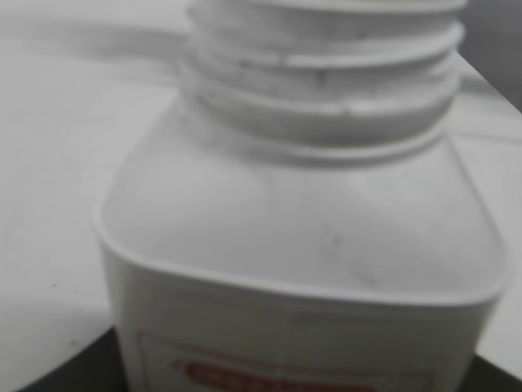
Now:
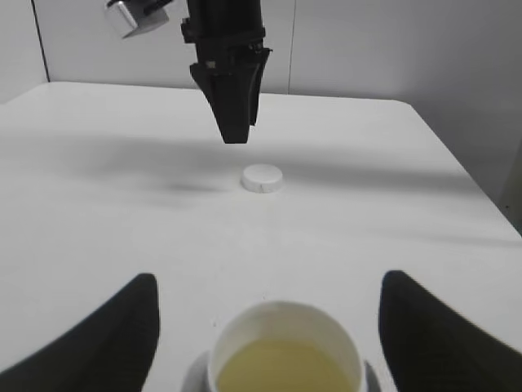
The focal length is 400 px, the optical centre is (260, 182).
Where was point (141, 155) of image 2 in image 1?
[120, 39]
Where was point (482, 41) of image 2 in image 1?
out of view
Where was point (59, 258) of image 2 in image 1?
[17, 121]
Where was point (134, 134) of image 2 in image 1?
[114, 20]
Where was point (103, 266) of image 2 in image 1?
[68, 132]
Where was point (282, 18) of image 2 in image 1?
out of view
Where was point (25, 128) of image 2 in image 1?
out of view
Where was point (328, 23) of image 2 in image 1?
out of view
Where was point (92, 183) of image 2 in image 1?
[62, 58]
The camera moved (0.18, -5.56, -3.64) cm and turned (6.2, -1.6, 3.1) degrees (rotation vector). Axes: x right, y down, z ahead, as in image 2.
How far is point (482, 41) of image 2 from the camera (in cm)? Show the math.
Same point in image 1: out of view, so can't triangulate
Estimated depth ≈ 58.4 cm
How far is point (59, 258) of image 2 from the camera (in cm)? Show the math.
Same point in image 1: (17, 121)
Lens distortion: small
Without the rotation = (17, 121) rotated by (-6.2, 1.6, -3.1) degrees = (32, 178)
Disparity in y = 178 - 258 = -80 px
Pixels from centre = 178 - 182 = -4 px
Depth = (focal length × move down - pixels from centre × move ahead) / disparity = (400 × (-5.56) - (-4) × (-3.64)) / (-80) = (-2224 - 14.56) / (-80) = -2238.56 / (-80) = 28.0 cm
